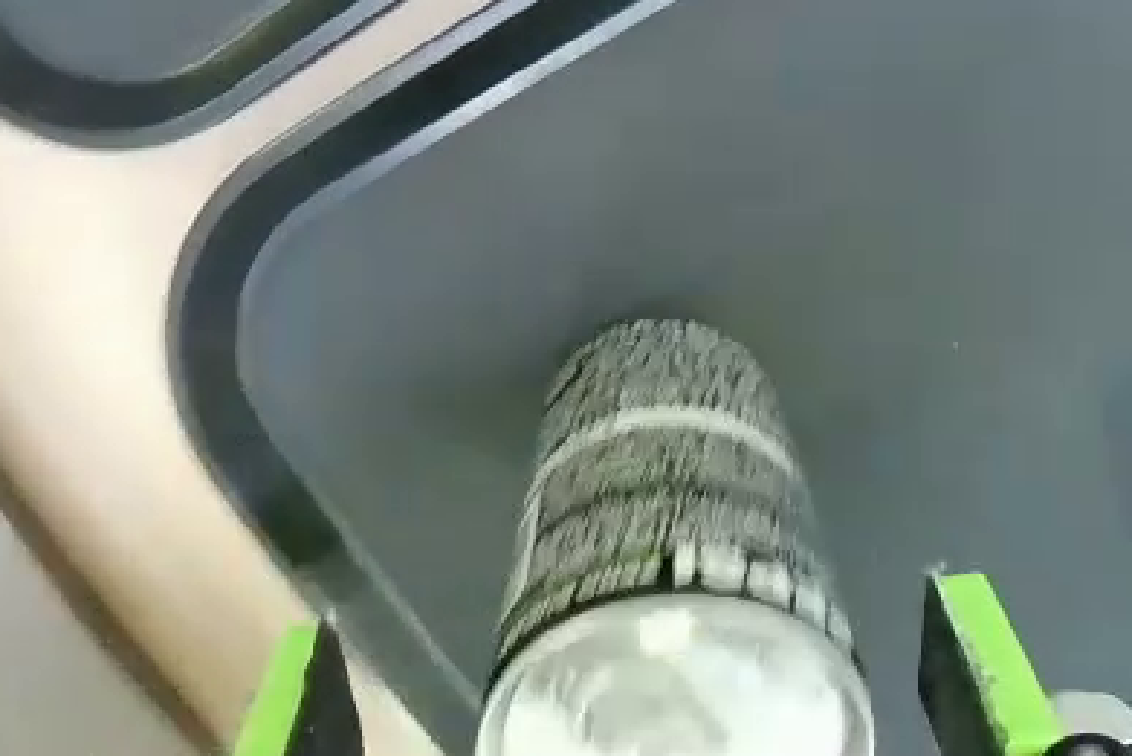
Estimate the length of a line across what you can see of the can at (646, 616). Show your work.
Physical span ~ 4.5 cm
Endpoints: (496, 659), (822, 567)
Apparent span = sqrt((822 - 496)**2 + (659 - 567)**2) = 339 px
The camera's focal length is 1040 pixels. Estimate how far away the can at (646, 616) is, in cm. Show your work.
Depth = focal length * physical span / apparent span = 1040 * 4.5 / 339 = 13.8 cm
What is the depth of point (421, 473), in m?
0.244
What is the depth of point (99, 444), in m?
0.250
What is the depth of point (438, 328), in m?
0.231
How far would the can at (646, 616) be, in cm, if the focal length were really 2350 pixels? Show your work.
Depth = focal length * physical span / apparent span = 2350 * 4.5 / 339 = 31.2 cm
